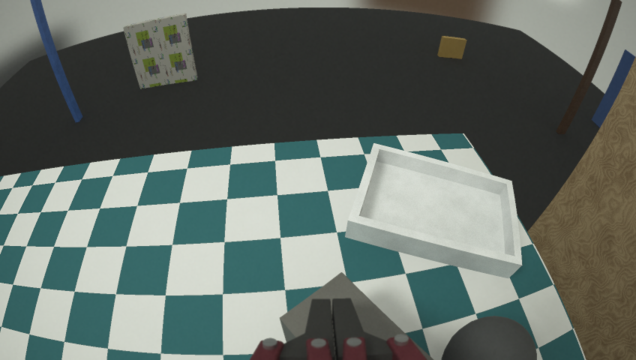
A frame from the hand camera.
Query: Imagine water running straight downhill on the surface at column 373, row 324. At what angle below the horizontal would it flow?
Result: 0 degrees
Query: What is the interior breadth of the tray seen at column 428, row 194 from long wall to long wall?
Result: 7.8 centimetres
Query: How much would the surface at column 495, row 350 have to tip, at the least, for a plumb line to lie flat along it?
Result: 67 degrees
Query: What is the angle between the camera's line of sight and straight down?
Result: 44 degrees
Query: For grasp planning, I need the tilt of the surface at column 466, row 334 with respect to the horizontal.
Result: 64 degrees
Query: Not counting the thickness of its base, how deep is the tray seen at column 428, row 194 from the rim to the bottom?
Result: 1.5 centimetres
